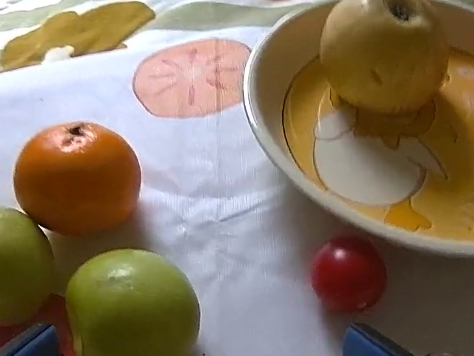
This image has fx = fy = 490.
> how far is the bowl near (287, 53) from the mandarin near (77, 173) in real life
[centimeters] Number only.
14.4
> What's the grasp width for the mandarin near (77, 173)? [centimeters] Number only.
6.0
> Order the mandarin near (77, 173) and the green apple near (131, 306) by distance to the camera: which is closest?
green apple
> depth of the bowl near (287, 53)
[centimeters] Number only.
27.1
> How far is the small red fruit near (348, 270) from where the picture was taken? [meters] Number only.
0.186
